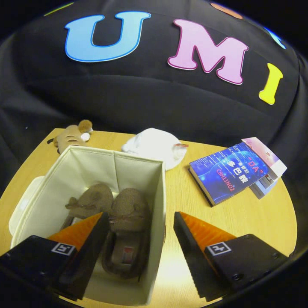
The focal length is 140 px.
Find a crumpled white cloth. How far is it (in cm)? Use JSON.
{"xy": [156, 145], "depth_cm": 34.8}
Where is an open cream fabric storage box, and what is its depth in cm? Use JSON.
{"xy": [132, 171], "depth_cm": 25.8}
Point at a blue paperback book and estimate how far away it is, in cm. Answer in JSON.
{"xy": [231, 171], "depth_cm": 37.5}
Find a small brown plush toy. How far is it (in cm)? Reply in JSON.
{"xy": [73, 136], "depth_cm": 45.0}
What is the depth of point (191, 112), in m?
0.552
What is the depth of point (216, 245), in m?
0.065
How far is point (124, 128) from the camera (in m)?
0.614
